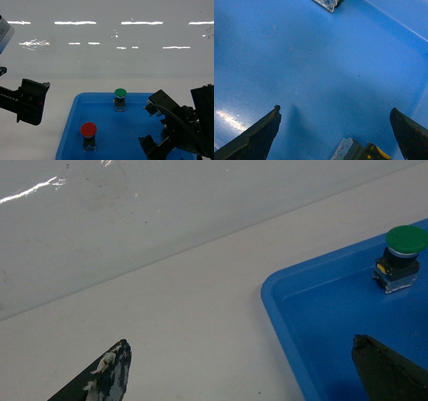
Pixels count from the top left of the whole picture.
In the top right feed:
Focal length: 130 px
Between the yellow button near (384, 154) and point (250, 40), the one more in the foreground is the yellow button near (384, 154).
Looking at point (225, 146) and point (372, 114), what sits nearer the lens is point (225, 146).
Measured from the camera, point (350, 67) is 134 mm away.
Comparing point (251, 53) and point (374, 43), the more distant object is point (374, 43).
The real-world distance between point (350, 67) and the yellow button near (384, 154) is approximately 80 mm.
